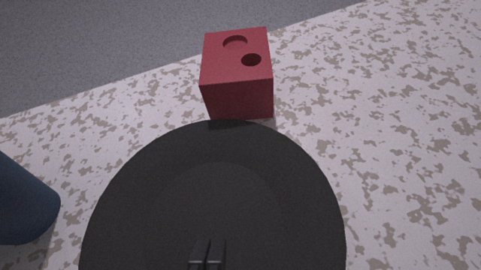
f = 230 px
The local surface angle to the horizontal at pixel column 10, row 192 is 82 deg.
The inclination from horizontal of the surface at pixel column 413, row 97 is 0 deg.
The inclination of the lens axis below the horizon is 55 deg.
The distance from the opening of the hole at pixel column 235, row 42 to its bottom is 0.2 inches.
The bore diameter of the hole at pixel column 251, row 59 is 0.9 inches.
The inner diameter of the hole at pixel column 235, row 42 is 1.2 inches.
